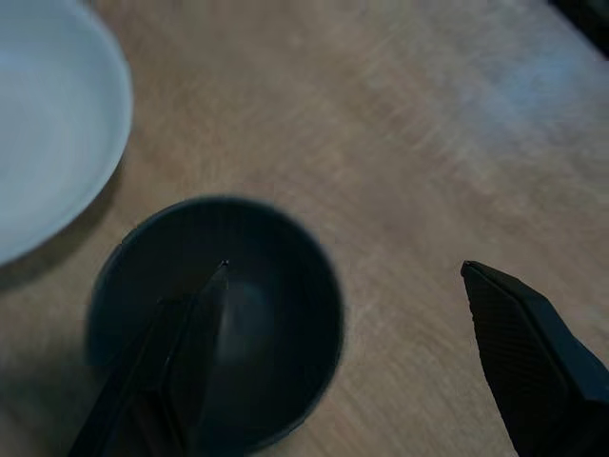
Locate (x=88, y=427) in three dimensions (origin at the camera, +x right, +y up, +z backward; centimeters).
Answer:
(-3.4, -3.2, -6.2)

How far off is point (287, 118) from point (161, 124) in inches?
3.10

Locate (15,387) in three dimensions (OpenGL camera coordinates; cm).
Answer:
(-13.1, -7.6, -18.1)

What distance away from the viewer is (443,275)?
0.784 feet

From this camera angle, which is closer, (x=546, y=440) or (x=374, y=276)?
(x=546, y=440)

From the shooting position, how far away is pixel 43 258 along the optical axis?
199 mm

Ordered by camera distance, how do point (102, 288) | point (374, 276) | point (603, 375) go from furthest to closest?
1. point (374, 276)
2. point (102, 288)
3. point (603, 375)

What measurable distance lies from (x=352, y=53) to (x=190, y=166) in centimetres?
14.4

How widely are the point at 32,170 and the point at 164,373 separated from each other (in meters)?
0.194

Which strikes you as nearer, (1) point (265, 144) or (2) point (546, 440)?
(2) point (546, 440)

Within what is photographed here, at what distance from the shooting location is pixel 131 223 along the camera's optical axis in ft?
0.701

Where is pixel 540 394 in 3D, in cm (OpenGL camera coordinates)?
(4.4, -3.1, -7.1)

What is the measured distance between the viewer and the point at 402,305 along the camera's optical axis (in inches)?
8.96

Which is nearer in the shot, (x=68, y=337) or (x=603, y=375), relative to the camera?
(x=603, y=375)

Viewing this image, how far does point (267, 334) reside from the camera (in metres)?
0.191

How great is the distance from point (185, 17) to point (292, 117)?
9.9 centimetres

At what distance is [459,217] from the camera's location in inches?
10.02

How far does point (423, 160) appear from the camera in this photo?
26.4 cm

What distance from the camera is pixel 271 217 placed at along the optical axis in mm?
188

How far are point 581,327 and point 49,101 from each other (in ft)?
1.141

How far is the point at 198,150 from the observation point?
236mm

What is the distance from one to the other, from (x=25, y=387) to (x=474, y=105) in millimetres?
323

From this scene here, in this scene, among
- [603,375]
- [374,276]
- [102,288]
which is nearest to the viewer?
[603,375]
